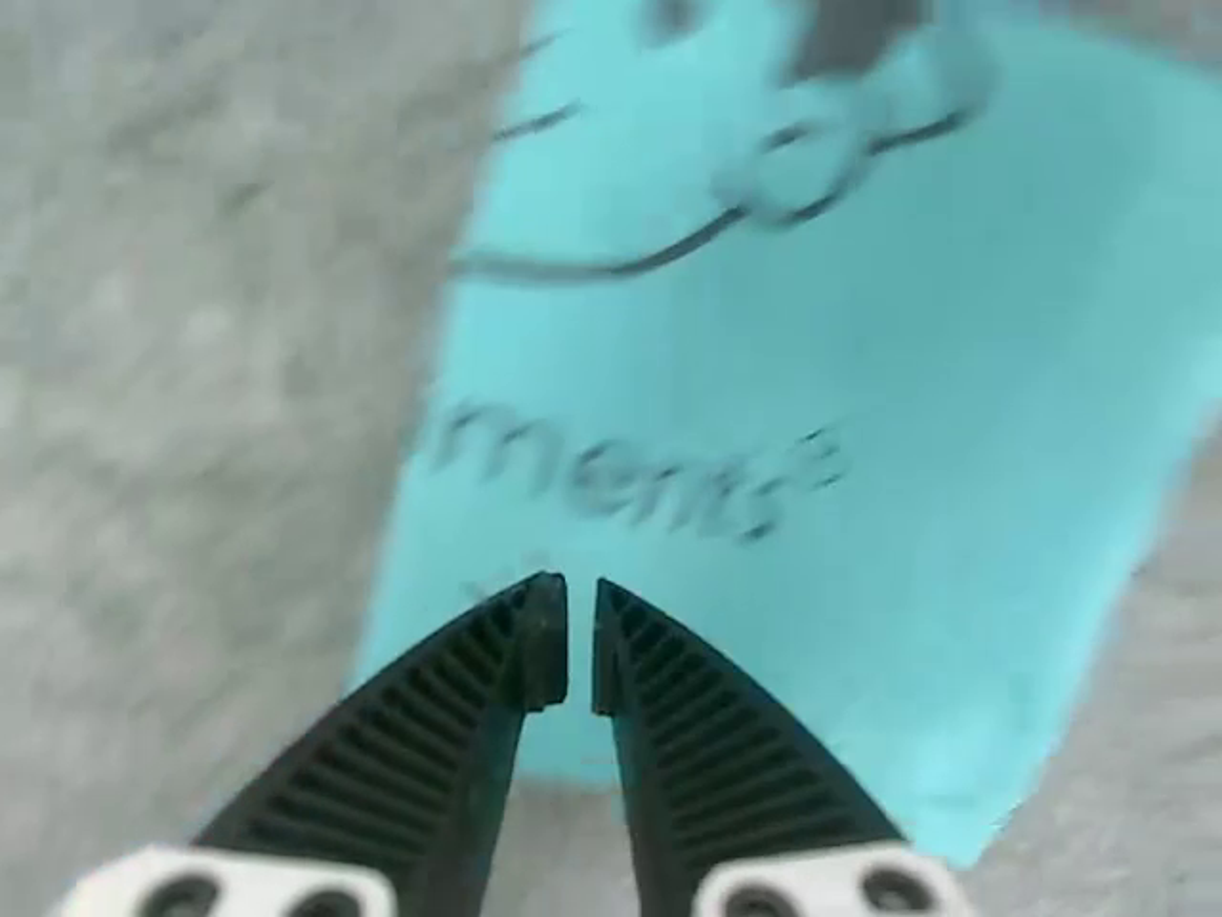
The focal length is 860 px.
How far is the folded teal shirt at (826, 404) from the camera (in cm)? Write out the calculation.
True size ≈ 14.5 cm
Endpoints: (446, 311), (1171, 489)
Size in the image = √((1171 − 446)² + (489 − 311)²) = 747 px
Distance from the camera = focal length × true size / size in the image = 860 × 14.5 / 747 = 16.7 cm
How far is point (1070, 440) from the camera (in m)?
0.166
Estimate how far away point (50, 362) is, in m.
0.168
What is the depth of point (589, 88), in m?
0.143
